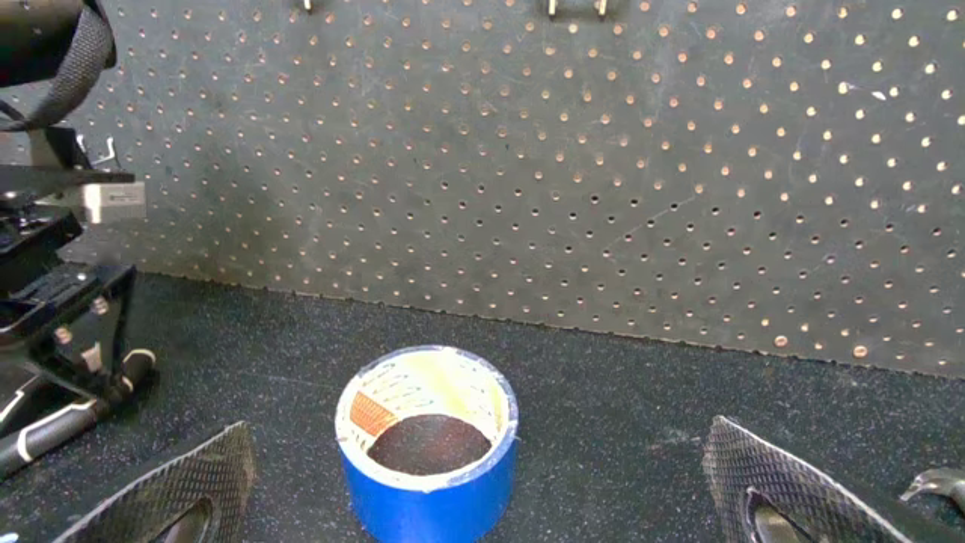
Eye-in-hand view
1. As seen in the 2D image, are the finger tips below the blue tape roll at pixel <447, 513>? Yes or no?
No.
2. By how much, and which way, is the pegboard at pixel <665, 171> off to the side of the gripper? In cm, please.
Probably 9.9 cm right.
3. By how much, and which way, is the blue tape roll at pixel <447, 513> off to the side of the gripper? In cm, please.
Probably 1.8 cm left.
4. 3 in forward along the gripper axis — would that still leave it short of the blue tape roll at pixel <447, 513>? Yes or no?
no
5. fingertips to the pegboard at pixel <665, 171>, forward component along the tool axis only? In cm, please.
Approx. 23.3 cm.
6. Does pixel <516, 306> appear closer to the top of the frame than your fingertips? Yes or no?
Yes.
